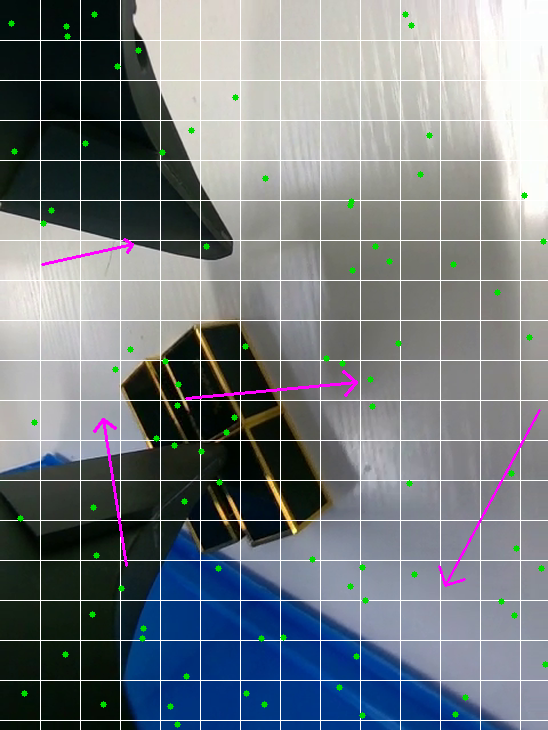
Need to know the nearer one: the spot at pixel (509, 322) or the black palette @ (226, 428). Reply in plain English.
The spot at pixel (509, 322) is closest.

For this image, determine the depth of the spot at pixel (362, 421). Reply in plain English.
It's about 139 mm away.

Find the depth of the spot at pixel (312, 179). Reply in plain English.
Roughly 135 mm from the viewpoint.

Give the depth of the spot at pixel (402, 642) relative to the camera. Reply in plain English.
Roughly 144 mm from the viewpoint.

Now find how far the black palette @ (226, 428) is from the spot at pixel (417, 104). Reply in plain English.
Somewhere around 107 mm.

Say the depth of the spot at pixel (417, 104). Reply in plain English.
114 mm, roughly.

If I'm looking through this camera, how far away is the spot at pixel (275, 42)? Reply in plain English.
I'd estimate 135 mm.

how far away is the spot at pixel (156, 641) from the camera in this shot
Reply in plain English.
Approximately 147 mm.

